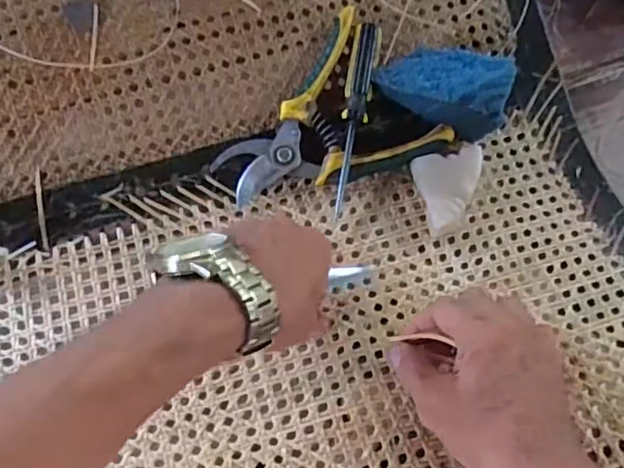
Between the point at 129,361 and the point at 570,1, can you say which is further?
the point at 570,1

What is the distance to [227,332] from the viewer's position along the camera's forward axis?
280mm

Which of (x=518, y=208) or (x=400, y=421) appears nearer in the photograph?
(x=400, y=421)

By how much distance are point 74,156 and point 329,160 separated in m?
0.204

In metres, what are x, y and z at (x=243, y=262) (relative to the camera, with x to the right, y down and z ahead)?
(-0.035, 0.015, 0.304)

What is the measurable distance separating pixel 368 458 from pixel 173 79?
332mm

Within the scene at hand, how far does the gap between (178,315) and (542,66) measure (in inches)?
15.97

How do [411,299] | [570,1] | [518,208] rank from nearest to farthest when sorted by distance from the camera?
[411,299] → [518,208] → [570,1]

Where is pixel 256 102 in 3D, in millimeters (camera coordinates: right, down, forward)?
(-46, -109, 500)

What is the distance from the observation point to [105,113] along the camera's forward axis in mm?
489

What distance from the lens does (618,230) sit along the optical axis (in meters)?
0.468

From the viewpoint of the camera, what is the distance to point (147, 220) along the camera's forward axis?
48.4cm

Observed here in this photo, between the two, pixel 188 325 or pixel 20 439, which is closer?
pixel 20 439

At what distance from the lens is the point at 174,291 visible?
289mm

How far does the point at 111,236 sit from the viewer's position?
480 mm

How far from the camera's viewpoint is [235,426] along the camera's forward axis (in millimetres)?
394

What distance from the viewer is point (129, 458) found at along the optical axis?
0.387 metres

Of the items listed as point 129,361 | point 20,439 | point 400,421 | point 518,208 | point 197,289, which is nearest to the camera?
point 20,439

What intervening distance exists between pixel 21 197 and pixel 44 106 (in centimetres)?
7.4

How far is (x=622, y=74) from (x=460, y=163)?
1106mm

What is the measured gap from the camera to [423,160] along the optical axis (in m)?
0.483

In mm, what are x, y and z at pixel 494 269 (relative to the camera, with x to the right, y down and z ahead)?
(142, 28, 453)

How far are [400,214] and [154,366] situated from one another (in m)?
0.271
